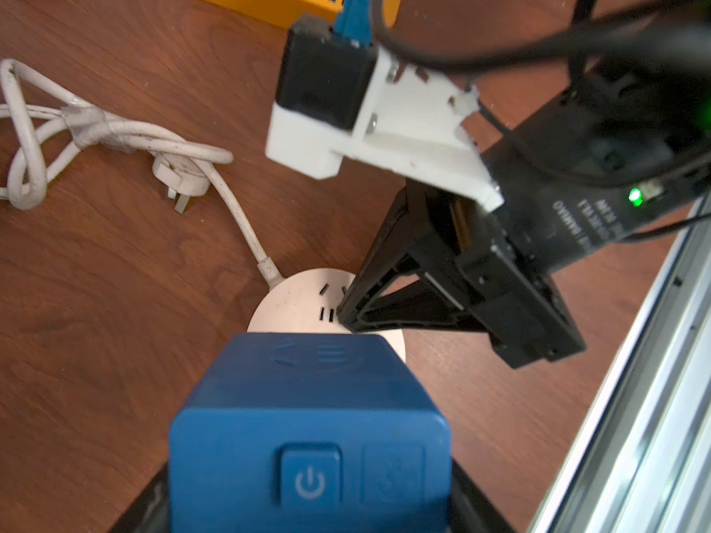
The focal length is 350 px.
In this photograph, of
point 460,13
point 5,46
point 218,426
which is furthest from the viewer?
point 460,13

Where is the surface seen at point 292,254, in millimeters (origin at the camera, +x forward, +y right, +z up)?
(213, -40, 7)

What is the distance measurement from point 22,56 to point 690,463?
48.7 cm

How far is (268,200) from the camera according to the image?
0.694 feet

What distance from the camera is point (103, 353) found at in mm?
189

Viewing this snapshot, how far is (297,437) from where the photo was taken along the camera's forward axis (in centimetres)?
6.9

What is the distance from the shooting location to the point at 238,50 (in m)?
0.209

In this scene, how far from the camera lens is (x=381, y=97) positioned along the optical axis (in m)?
0.102

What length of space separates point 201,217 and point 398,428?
17.5 cm

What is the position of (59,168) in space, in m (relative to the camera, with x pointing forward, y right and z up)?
(0.183, -0.173, 0.054)

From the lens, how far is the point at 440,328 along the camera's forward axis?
0.166 metres

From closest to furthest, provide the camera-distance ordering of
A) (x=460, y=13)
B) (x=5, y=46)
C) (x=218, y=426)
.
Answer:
(x=218, y=426), (x=5, y=46), (x=460, y=13)

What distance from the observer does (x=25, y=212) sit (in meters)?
0.183

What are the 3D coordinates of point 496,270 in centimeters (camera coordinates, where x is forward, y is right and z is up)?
(11.8, 4.4, -0.1)

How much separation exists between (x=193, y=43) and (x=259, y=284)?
14.7 cm

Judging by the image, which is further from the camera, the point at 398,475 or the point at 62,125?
the point at 62,125

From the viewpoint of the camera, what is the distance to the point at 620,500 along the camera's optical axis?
0.252 metres

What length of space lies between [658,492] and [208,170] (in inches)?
13.49

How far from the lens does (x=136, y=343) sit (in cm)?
19.2

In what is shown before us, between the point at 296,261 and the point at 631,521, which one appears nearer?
the point at 296,261

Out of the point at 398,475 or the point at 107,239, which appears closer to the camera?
the point at 398,475

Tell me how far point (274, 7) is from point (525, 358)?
0.226 meters

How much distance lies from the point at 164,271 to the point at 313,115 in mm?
147
